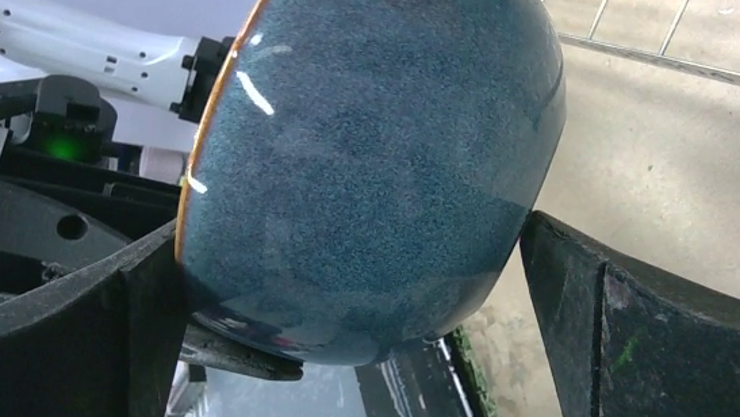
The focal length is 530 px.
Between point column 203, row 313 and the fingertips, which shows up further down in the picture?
Point column 203, row 313.
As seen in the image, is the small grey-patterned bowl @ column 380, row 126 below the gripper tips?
No.
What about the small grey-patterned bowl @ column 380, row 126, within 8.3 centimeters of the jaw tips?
Yes.
